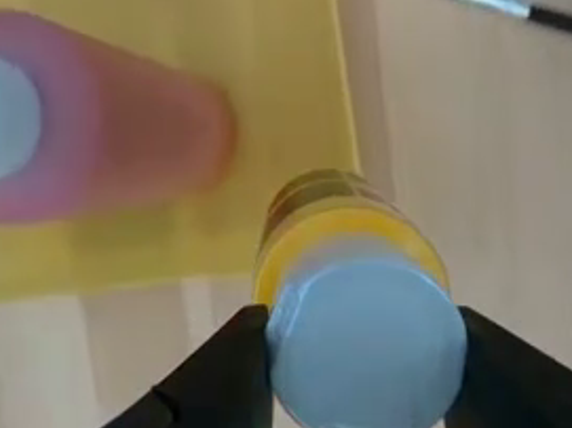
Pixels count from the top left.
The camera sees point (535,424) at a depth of 2.8 inches.
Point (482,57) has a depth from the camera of 10.6 inches.
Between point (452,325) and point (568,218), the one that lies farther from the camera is point (568,218).
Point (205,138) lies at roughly 9.2 inches from the camera.
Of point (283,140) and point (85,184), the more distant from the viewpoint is point (283,140).
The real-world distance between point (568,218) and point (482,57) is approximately 2.8 inches.
